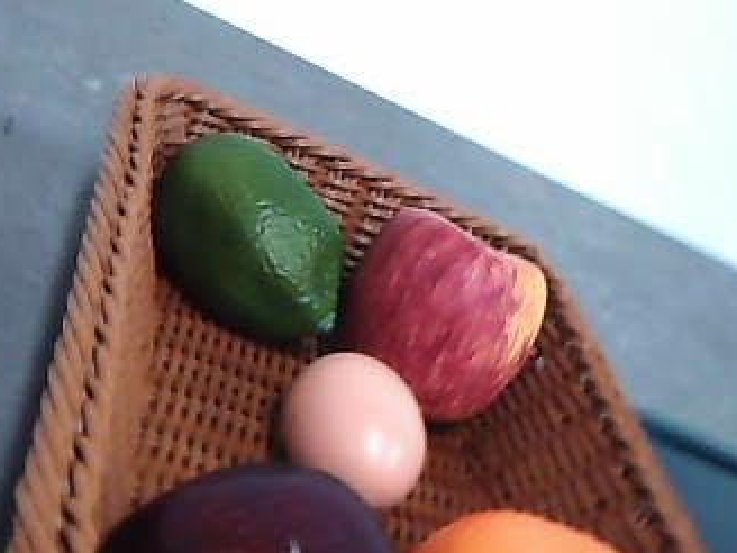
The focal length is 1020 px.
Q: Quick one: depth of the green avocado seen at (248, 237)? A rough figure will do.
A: The depth is 348 mm.
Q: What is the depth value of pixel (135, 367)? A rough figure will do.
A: Approximately 296 mm.
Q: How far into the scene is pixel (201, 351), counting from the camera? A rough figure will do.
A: Looks like 352 mm.
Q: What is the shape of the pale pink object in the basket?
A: It has a smooth, rounded, egg-like shape.
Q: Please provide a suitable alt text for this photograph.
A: A brown woven basket holding several smooth, colourful food items on a grey surface.
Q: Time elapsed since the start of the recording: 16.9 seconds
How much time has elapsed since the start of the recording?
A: The elapsed time is 16.9 seconds.
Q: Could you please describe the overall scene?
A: A brown woven basket rests on a grey surface, with a bright white area beyond it. Inside the basket are a dark green item, a red and yellow apple-like item and a pale pink egg-like item. A dark purple object and an orange object are partly visible at the bottom edge.
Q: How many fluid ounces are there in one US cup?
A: Eight US fluid ounces.
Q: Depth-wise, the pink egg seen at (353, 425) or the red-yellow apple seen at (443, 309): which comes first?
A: The pink egg is nearer.
